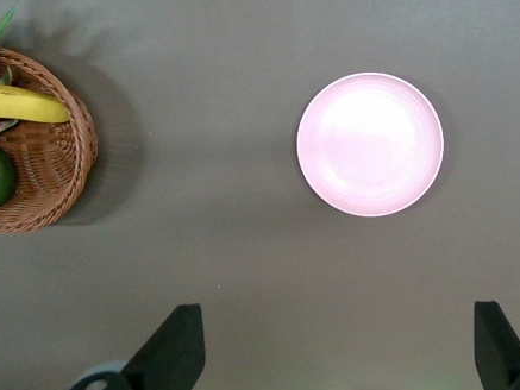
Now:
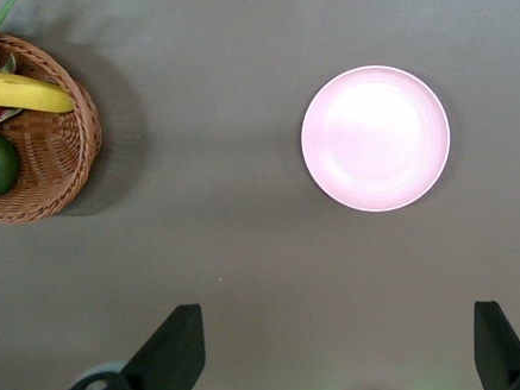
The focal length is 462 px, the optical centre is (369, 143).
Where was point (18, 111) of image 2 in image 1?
[14, 122]
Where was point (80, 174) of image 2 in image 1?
[76, 183]
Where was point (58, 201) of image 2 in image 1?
[55, 211]
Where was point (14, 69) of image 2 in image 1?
[11, 81]
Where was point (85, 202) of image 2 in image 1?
[81, 212]
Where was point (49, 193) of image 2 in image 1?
[46, 203]
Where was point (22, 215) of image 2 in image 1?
[19, 225]
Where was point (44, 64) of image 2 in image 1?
[40, 76]
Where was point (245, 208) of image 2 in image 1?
[242, 215]
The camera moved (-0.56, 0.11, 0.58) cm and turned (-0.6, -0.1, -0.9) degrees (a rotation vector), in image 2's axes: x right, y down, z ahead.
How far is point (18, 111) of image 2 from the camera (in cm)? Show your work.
Same point in image 1: (14, 122)
Lens distortion: small
Corrected for the turn = (14, 122) rotated by (0.6, 0.1, 0.9) degrees = (15, 112)
Shift in x = 15 - 18 = -3 px, too small to triangulate
Depth: about 59.3 cm
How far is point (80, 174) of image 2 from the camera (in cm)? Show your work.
Same point in image 1: (76, 183)
Lens distortion: small
Corrected for the turn = (76, 183) rotated by (0.6, 0.1, 0.9) degrees = (77, 173)
Shift in x = 77 - 80 = -3 px, too small to triangulate
Depth: about 57.6 cm
